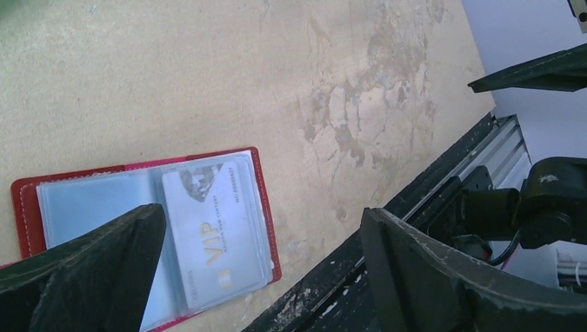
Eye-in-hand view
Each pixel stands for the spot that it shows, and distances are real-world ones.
The spot at pixel x=66, y=27 and the spot at pixel x=503, y=169 sit about 62.6 centimeters from each other.
A straight line from the spot at pixel x=560, y=132 to the spot at pixel x=472, y=251 would be 36.3 centimeters long.
Of the spot at pixel x=207, y=170 and the spot at pixel x=560, y=132, the one in front from the camera's view is the spot at pixel x=207, y=170.
The distance from the spot at pixel x=490, y=202 to the spot at pixel x=267, y=117 is 29.5 centimeters.
Measured from the camera, the spot at pixel x=503, y=169 is 61.3 centimeters away.
